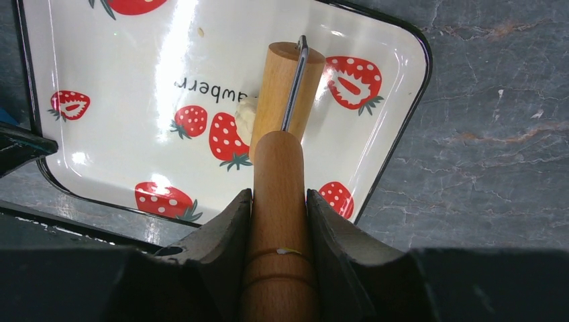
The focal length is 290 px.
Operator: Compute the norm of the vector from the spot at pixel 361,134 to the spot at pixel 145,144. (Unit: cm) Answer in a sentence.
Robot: As the crow flies, the spot at pixel 361,134 to the spot at pixel 145,144 is 22.7 cm.
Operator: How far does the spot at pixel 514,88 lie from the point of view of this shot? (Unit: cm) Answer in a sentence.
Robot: From the viewpoint of this photo, the spot at pixel 514,88 is 27.2 cm away.
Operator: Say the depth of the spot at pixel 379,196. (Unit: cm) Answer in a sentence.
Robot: Along the camera's viewing axis, the spot at pixel 379,196 is 33.3 cm out.
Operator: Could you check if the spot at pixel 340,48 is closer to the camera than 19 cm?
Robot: nope
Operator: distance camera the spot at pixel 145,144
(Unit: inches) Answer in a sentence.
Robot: The camera sees the spot at pixel 145,144 at a depth of 12.1 in.
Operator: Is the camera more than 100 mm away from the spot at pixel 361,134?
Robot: yep
